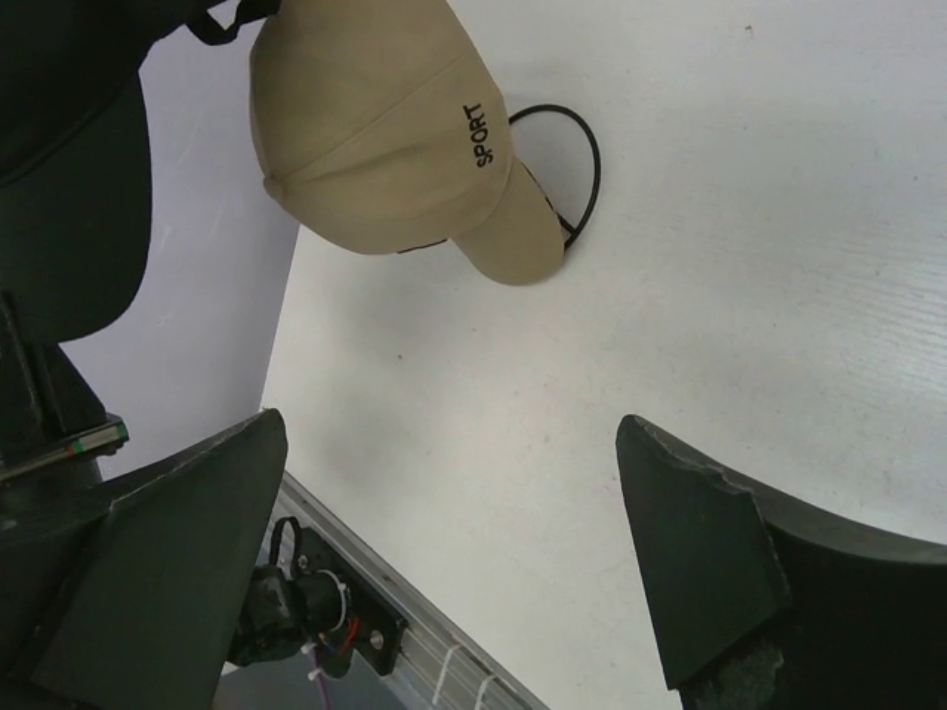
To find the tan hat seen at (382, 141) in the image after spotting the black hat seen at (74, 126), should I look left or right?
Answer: right
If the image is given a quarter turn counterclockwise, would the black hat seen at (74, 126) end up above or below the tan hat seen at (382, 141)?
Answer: below
